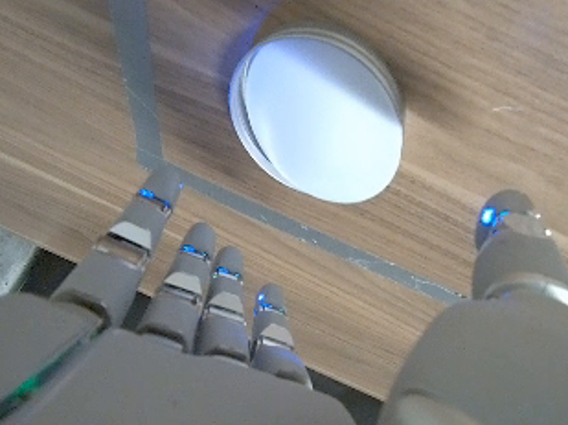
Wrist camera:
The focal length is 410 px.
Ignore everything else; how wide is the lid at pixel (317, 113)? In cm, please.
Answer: 8.3 cm.
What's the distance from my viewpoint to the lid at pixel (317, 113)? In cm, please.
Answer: 18.2 cm.
